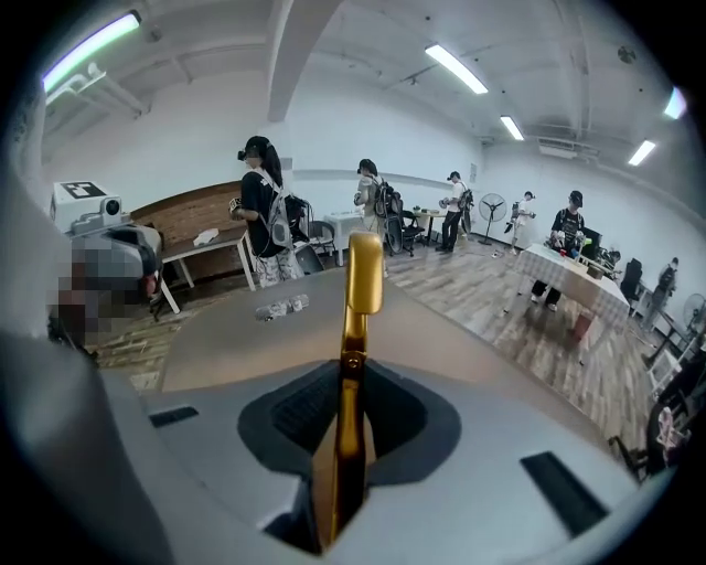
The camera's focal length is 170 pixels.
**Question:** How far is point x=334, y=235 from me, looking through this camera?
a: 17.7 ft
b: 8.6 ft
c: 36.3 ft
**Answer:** b

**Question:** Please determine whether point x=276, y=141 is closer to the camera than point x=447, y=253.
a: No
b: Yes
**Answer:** b

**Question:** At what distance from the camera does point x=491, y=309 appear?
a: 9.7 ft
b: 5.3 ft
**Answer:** b

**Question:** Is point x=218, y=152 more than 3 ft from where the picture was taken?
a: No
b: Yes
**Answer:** b

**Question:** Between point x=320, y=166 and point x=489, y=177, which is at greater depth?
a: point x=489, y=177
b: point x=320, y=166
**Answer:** a

